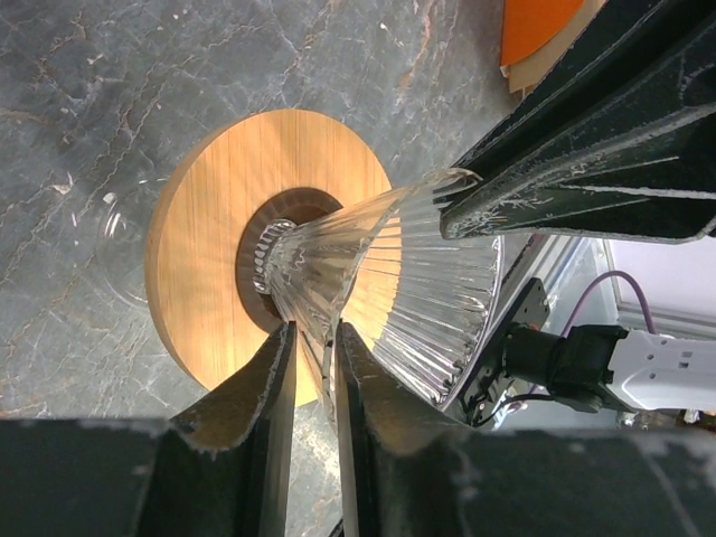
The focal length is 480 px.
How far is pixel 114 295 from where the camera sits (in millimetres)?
279

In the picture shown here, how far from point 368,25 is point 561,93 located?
299mm

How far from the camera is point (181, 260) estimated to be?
15.6 cm

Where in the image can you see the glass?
(375, 280)

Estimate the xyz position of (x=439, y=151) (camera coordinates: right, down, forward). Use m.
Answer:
(0.077, -0.114, 0.478)

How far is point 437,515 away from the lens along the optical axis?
38mm

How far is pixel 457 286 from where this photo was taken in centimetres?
19.6

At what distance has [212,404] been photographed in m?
0.082

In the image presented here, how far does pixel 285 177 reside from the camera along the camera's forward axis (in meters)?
0.182

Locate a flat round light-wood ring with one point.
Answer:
(207, 247)

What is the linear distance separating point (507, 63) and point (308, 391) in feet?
1.503

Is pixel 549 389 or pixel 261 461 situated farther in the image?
pixel 549 389

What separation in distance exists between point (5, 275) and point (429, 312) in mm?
218

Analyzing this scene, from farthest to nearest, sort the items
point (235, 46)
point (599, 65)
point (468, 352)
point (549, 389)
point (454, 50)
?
1. point (549, 389)
2. point (454, 50)
3. point (235, 46)
4. point (468, 352)
5. point (599, 65)

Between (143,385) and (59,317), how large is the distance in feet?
0.228

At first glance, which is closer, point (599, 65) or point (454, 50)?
point (599, 65)

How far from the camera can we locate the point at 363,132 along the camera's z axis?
1.326ft

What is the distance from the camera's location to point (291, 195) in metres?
0.184

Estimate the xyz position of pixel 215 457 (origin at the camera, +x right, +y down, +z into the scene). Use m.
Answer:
(-0.012, 0.016, 0.041)
